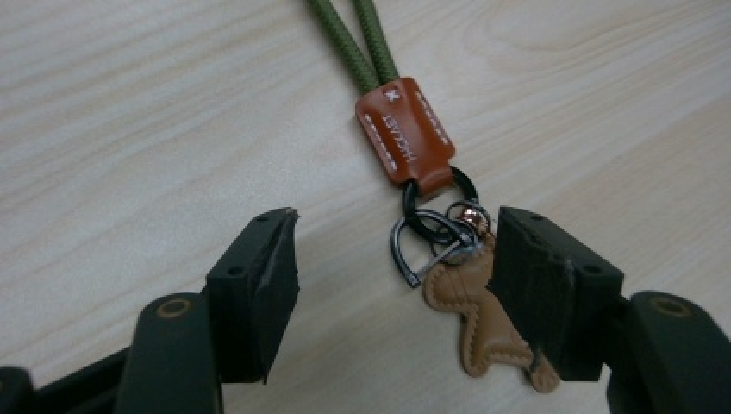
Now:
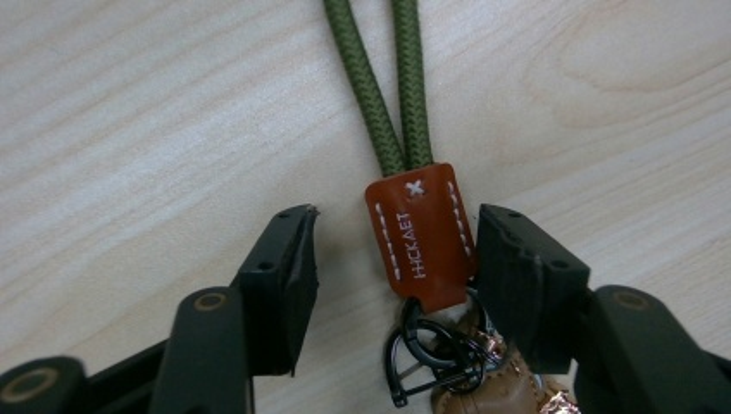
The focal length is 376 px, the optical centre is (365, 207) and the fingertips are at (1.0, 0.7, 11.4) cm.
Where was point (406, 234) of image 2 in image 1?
[393, 130]
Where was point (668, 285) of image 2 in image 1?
[608, 180]
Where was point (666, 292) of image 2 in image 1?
[606, 186]
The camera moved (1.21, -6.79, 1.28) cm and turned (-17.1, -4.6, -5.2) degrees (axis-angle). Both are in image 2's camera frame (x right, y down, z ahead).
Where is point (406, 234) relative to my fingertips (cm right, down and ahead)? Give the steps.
Match in image 1: (393, 130)
Lens distortion: small
Without the rotation = (393, 130) rotated by (17.1, 4.6, 5.2) degrees = (442, 5)
Parallax in y = 5 - 234 = -229 px
Pixels from centre = 5 - 207 = -202 px
Depth = (focal length * move down - pixels from centre * move ahead) / parallax = (376 * (-6.79) - (-202) * 1.28) / (-229) = (-2553.04 - (-258.56)) / (-229) = -2294.48 / (-229) = 10.0 cm
Right of the camera = (x - centre x) * depth / focal length = (406 - 365) * 10.0 / 376 = 1.1 cm
Down from the camera = (y - centre y) * depth / focal length = (234 - 207) * 10.0 / 376 = 0.7 cm
Offset = (right, down, depth) - fingertips = (1.1, 0.7, 10.0) - (1.0, 0.7, 11.4) = (0.1, 0.0, -1.4) cm
Between the fingers? yes
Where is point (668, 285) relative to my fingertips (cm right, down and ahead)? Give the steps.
Match in image 1: (608, 180)
Lens distortion: small
Without the rotation = (608, 180) rotated by (17.1, 4.6, 5.2) degrees = (678, 83)
Parallax in y = 83 - 285 = -202 px
Pixels from centre = 83 - 207 = -124 px
Depth = (focal length * move down - pixels from centre * move ahead) / parallax = (376 * (-6.79) - (-124) * 1.28) / (-202) = (-2553.04 - (-158.72)) / (-202) = -2394.32 / (-202) = 11.9 cm
Right of the camera = (x - centre x) * depth / focal length = (668 - 365) * 11.9 / 376 = 9.6 cm
Down from the camera = (y - centre y) * depth / focal length = (285 - 207) * 11.9 / 376 = 2.5 cm
Offset = (right, down, depth) - fingertips = (9.6, 2.5, 11.9) - (1.0, 0.7, 11.4) = (8.6, 1.8, 0.5) cm
Between the fingers? no
